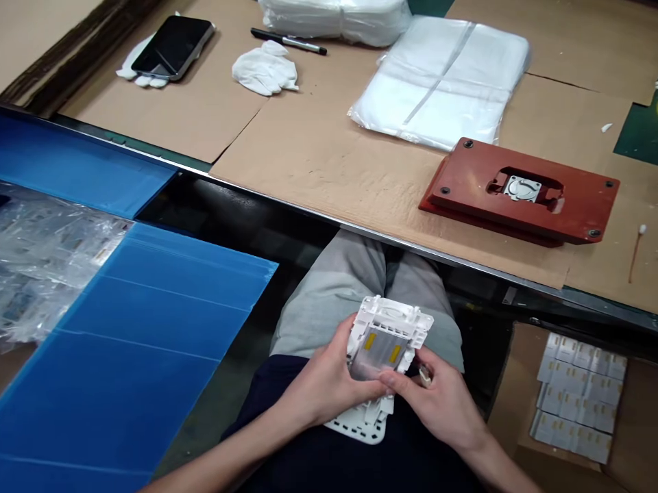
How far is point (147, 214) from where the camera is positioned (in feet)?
3.550

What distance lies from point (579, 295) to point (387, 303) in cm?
27.2

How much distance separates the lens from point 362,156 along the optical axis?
1.090 feet

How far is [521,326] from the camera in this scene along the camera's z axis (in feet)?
1.477

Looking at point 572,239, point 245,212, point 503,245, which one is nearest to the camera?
point 572,239

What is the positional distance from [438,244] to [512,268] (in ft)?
0.370

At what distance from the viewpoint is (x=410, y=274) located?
0.472 metres

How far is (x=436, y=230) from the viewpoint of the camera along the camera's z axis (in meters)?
0.299

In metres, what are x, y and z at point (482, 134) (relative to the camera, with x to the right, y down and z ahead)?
(0.234, -0.228, 0.308)

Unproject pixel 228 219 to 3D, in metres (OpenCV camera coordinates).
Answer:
(-0.448, -0.160, 1.066)

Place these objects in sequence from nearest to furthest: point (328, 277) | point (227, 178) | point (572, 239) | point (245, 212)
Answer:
point (572, 239)
point (227, 178)
point (328, 277)
point (245, 212)

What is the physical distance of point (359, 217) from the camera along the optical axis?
0.313m

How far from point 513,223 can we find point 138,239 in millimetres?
532

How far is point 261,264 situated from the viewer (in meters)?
0.390

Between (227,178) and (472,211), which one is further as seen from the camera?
(227,178)

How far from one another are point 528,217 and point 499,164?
0.094 m

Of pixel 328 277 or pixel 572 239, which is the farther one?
pixel 328 277

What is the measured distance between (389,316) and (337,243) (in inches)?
9.51

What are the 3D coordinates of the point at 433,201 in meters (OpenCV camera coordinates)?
(0.132, -0.076, 0.262)

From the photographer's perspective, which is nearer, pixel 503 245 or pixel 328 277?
pixel 503 245

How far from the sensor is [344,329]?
0.902 ft

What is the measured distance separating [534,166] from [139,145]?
1.814 ft

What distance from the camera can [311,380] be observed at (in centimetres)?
23.2
